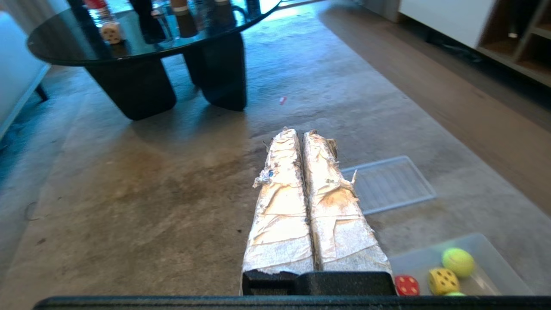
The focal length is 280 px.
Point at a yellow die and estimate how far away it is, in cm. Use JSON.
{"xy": [443, 280], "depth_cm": 63.0}
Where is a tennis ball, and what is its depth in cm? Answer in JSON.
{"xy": [458, 261], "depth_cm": 64.8}
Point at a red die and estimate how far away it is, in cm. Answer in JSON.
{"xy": [407, 285], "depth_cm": 63.2}
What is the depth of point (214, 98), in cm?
130.6
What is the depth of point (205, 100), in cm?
137.9
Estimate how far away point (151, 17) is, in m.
1.020
